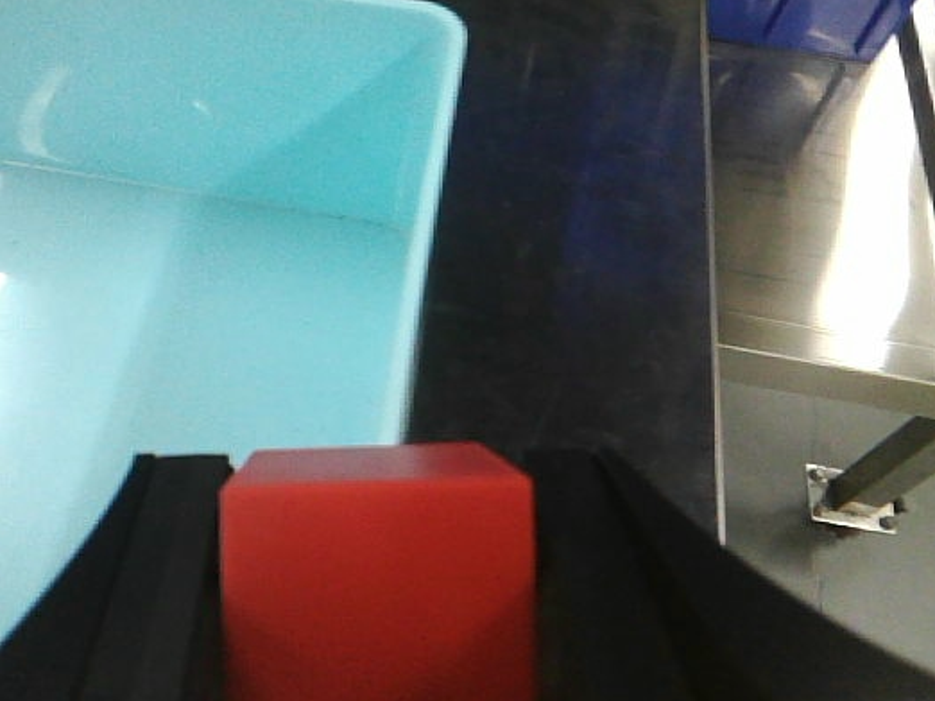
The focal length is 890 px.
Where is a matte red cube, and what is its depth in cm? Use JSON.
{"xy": [378, 560], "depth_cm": 9.3}
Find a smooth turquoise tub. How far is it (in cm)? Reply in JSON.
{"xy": [156, 88], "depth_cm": 31.0}
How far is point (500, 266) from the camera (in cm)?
34.7
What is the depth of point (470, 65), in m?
0.411
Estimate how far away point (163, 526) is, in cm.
9.5
